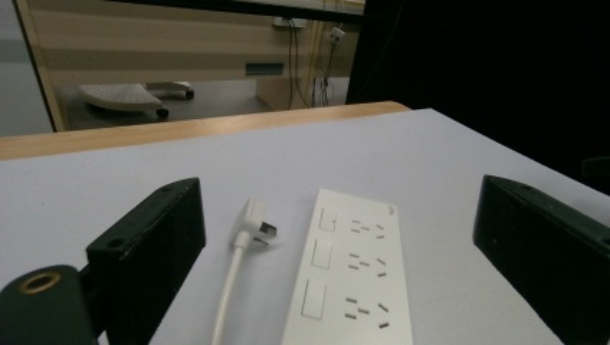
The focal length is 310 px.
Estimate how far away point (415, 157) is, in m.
0.490
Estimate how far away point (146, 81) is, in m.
1.301
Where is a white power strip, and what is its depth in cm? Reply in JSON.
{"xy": [350, 304], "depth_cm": 22.2}
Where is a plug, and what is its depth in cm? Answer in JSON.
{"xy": [251, 227], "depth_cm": 26.2}
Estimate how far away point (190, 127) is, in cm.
48.3
